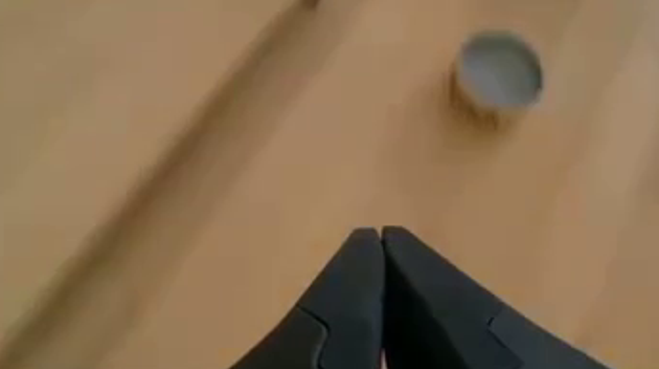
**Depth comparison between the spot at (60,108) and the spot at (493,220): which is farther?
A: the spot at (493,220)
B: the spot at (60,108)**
A

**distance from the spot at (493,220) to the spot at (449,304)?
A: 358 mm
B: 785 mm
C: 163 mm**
A

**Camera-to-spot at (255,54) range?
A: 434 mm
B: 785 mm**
A

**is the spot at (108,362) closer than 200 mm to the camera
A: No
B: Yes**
A

